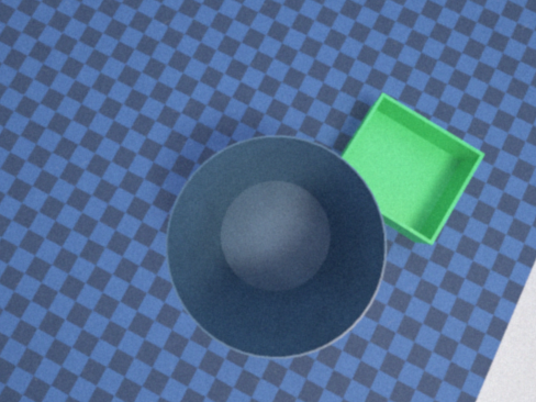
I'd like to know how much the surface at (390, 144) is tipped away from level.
0 deg
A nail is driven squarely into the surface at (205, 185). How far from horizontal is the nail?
3 deg
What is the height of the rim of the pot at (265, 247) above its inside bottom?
0.146 metres
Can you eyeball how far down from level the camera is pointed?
85 deg
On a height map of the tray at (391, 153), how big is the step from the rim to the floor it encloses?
0.037 metres
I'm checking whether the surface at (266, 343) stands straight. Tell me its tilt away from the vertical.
1 deg
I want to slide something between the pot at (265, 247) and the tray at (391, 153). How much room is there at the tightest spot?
0.014 metres
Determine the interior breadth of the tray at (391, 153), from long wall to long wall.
0.133 metres
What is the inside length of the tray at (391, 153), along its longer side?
0.149 metres
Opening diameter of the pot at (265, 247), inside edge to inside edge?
0.189 metres
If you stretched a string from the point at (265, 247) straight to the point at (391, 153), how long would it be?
0.230 metres
